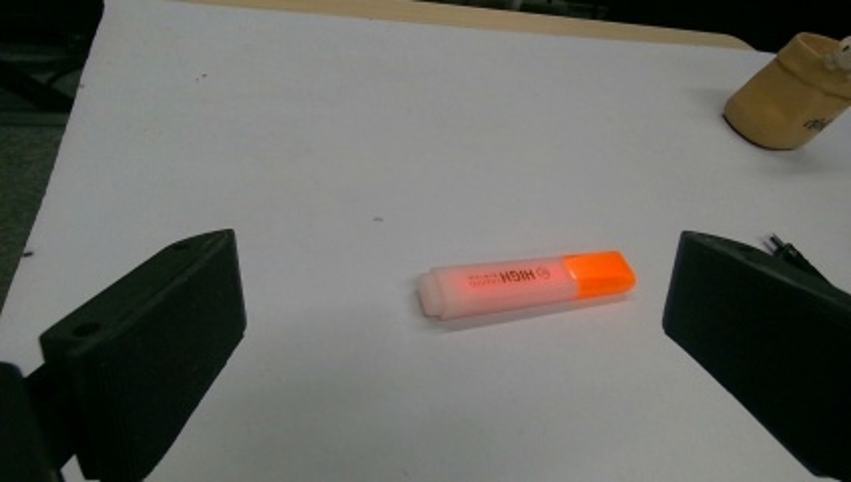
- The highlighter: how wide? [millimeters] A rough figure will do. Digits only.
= 23
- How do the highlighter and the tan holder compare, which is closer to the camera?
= highlighter
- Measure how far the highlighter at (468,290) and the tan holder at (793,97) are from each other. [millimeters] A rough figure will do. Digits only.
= 361
